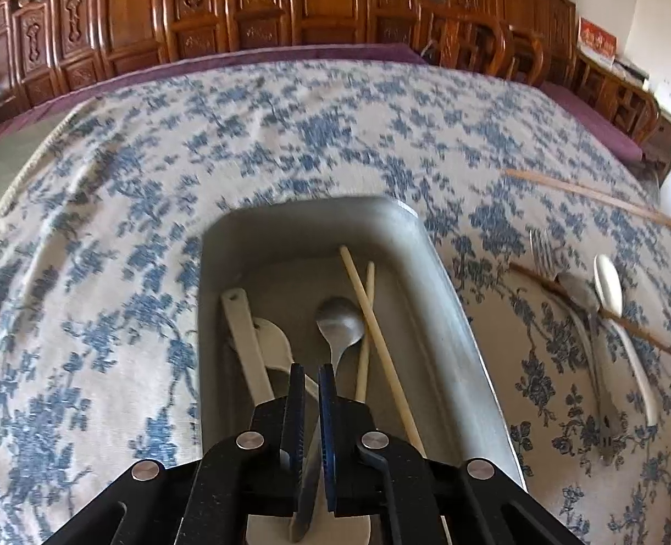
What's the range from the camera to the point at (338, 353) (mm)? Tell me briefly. Roughly 181 mm from the viewpoint.
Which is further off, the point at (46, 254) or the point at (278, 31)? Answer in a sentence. It's the point at (278, 31).
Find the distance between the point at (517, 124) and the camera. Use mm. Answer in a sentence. It's roughly 433 mm from the lens.
